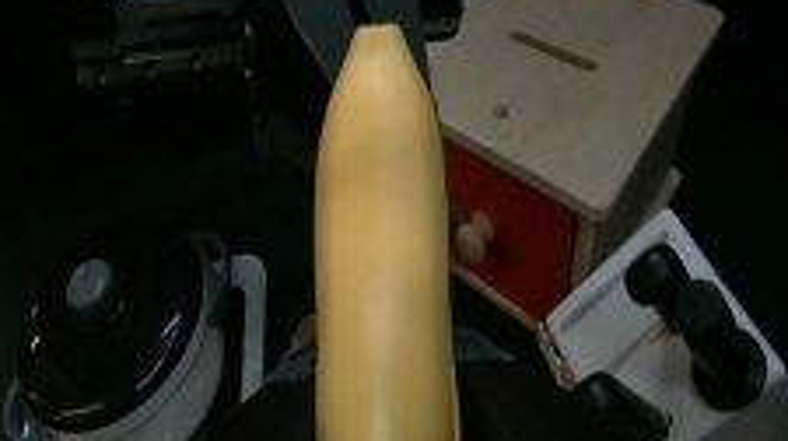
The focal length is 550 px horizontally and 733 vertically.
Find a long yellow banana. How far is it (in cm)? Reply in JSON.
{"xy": [383, 299], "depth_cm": 9.6}
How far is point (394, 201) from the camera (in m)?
0.101
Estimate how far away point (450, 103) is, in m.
0.318
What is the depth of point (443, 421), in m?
0.094
